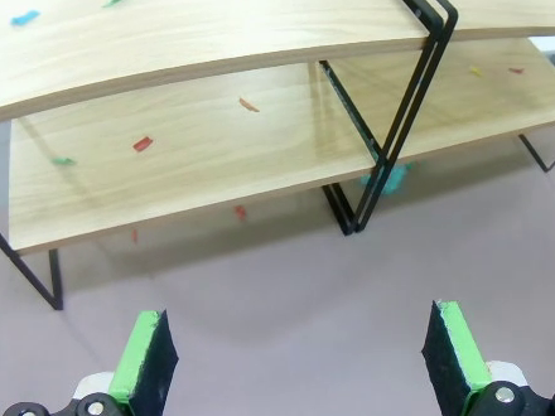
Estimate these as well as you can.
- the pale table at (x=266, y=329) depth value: 55.3 cm
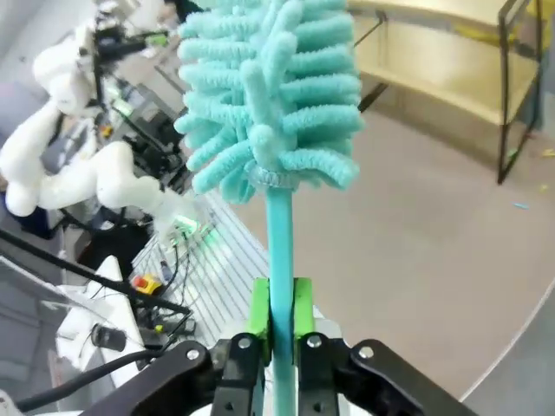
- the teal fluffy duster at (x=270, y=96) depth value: 9.2 cm
